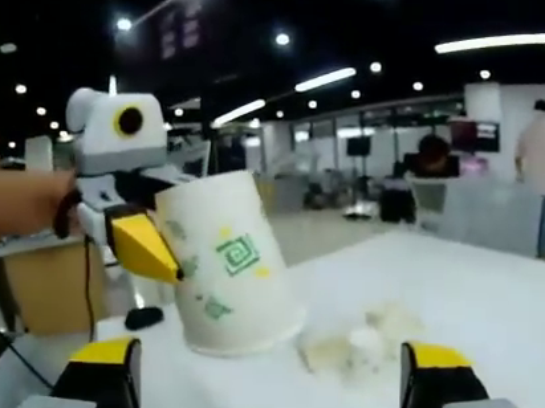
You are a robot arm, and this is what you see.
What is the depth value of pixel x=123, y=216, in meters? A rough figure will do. Pixel x=123, y=216 sits about 0.14 m away.
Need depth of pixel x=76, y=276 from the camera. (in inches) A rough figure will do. The camera is 61 in from pixel x=76, y=276.
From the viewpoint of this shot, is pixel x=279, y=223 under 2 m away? No
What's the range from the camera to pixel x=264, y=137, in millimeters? I'd say 5920 mm.
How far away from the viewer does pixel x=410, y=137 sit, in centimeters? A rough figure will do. 517 cm.
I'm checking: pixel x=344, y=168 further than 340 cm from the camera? Yes
